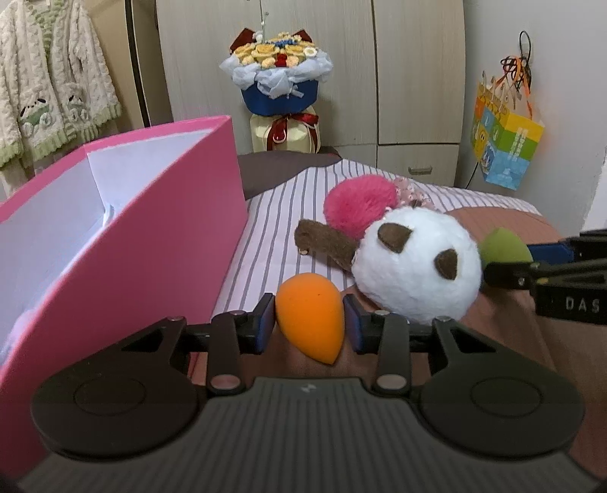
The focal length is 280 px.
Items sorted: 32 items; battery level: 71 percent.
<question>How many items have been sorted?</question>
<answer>A total of 32 items have been sorted.</answer>
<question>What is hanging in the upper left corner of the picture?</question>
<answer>A cream knitted cardigan with green trim.</answer>
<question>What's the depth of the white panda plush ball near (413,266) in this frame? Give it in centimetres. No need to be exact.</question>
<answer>14 centimeters</answer>
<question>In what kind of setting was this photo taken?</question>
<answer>The photo was taken indoors, in a room with pale cabinets along the back wall.</answer>
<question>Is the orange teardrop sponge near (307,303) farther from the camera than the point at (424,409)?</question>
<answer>yes</answer>
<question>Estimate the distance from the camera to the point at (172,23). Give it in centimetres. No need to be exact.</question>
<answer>66 centimeters</answer>
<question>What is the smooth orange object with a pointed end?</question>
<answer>A teardrop-shaped sponge.</answer>
